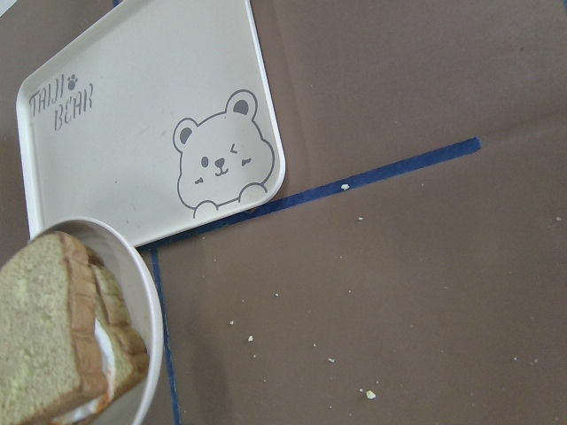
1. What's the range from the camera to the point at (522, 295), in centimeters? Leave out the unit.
26.3
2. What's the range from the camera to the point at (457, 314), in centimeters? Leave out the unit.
28.2
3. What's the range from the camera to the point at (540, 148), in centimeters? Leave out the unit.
26.0
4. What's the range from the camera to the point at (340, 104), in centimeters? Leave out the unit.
33.0
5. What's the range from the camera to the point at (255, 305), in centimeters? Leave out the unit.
36.5
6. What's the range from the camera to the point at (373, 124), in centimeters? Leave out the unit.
31.6
